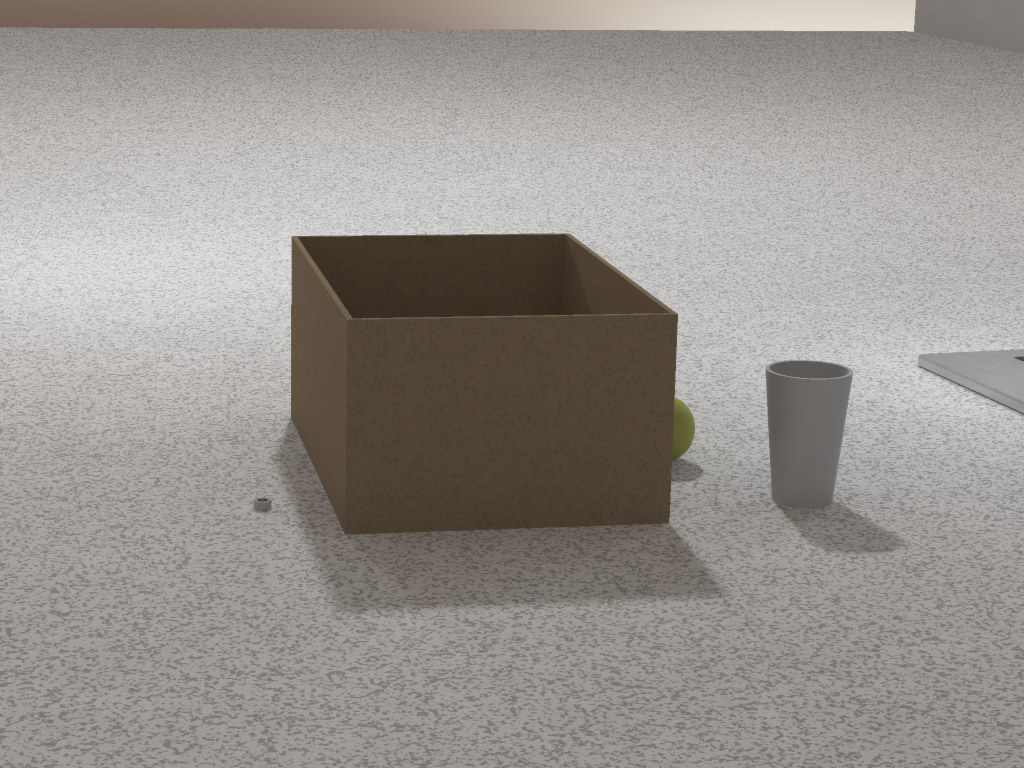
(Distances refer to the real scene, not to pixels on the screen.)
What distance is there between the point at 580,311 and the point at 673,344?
12.11 inches

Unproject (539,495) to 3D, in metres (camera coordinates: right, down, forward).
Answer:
(0.022, 0.088, 1.852)

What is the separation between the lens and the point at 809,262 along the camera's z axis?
3.061 metres

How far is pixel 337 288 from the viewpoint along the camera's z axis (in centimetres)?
216.6

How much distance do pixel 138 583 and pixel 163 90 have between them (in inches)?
129.10

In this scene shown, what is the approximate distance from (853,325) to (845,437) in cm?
52.3

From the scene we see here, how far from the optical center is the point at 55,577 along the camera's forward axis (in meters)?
1.706

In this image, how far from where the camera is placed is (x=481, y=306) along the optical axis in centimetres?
219.7

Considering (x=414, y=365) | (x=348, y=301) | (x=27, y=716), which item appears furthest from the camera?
(x=348, y=301)

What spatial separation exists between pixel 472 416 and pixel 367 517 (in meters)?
0.113

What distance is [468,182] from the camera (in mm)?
3686

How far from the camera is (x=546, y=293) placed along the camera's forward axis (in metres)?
2.207

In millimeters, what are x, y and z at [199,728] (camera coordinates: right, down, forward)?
(-189, 209, 1428)

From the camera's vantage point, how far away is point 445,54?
5.802m

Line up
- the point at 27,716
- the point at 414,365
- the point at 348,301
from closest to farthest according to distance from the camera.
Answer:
the point at 27,716 → the point at 414,365 → the point at 348,301

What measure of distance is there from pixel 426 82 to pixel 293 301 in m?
3.052

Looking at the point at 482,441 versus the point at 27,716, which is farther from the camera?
the point at 482,441

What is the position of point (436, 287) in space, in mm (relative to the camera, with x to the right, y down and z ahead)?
(-70, -89, 2184)

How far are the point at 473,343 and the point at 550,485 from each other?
0.132 metres

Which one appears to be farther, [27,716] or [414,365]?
[414,365]

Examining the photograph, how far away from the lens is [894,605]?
1691mm

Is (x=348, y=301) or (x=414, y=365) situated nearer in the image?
(x=414, y=365)

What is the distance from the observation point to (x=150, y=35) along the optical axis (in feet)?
20.081
